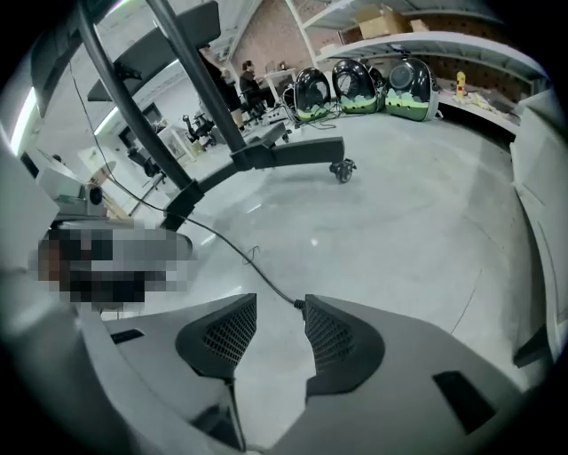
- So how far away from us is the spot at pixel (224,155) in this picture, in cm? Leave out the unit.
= 114.3
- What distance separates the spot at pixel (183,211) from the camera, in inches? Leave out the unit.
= 13.6
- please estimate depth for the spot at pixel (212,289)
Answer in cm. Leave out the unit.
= 26.0
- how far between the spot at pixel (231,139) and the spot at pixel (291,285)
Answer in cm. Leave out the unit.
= 39.0
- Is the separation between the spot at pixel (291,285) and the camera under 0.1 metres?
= No.
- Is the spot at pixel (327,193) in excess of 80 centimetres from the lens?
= No.
